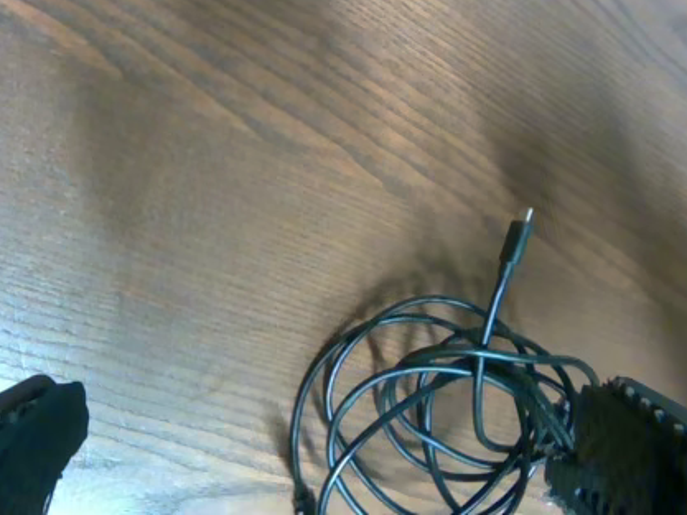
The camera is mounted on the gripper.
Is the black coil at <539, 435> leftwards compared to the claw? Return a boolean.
false
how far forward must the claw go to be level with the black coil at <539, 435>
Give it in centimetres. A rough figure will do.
15 centimetres
